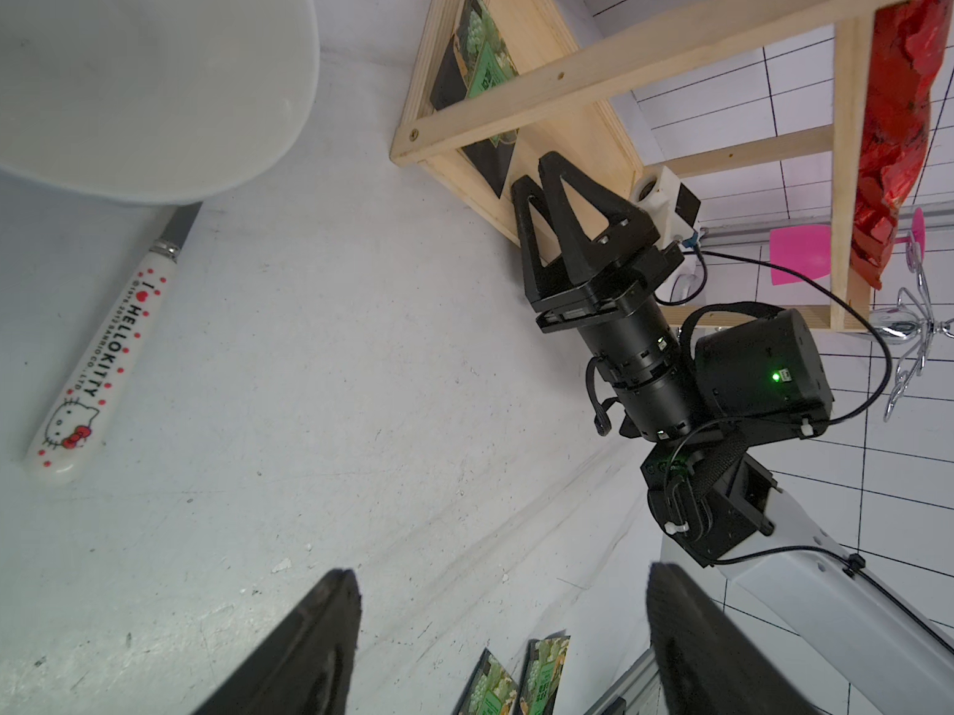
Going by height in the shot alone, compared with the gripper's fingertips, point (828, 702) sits lower.
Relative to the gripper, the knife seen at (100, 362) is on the left.
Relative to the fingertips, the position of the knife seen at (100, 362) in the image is higher.
